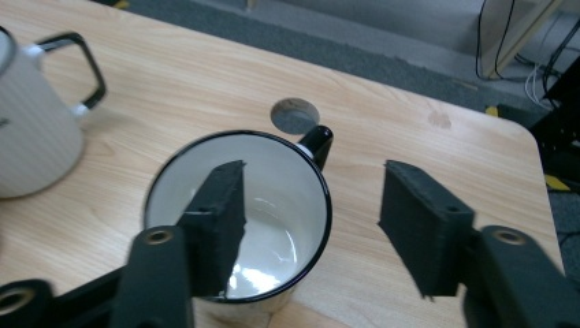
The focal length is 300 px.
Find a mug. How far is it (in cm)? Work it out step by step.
Position in the image: (41, 134)
Edge pixels: (53, 37), (53, 182)
Apparent size = 182 - 37 = 145 px
Actual size ≈ 10.8 cm
Depth = focal length × actual size / apparent size = 300 × 10.8 / 145 = 22.3 cm
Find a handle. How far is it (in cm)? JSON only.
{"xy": [67, 38], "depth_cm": 21.4}
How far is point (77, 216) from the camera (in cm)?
22.4
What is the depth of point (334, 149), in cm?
28.0
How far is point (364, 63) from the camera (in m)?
1.27
